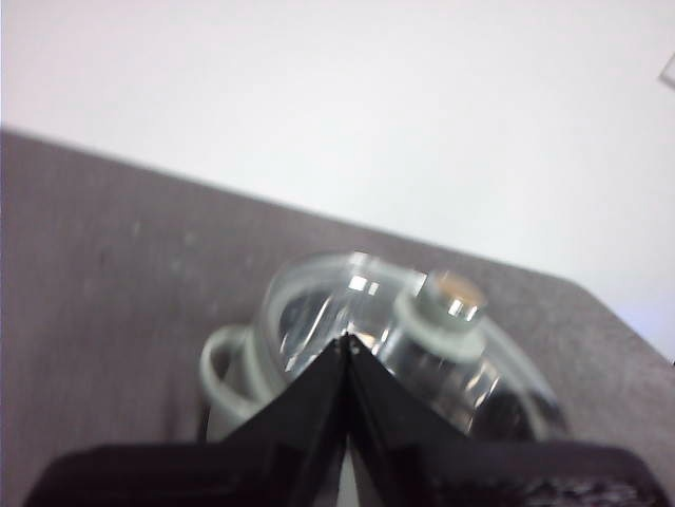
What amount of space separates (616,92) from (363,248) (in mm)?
574

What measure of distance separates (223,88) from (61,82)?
0.22m

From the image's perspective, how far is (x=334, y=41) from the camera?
738 mm

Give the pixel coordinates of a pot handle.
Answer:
(216, 370)

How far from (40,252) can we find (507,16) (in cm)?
75.1

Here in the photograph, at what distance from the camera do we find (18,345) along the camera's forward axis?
38.0 cm

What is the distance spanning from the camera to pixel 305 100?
0.78 meters

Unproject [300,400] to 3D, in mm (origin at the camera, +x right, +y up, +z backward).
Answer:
(-9, -28, -93)

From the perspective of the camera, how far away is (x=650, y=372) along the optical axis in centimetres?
87.2

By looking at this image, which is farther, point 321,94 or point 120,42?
point 321,94

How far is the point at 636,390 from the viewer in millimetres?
781

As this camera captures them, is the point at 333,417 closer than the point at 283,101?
Yes

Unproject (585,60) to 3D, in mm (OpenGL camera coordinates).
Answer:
(430, 346, -861)

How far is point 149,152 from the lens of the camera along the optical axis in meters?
0.76

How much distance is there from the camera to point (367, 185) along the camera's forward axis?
88.9 cm

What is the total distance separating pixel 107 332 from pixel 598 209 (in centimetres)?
100.8

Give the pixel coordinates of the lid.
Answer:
(317,318)

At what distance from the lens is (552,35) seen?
32.25 inches

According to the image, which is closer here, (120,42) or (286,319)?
(286,319)
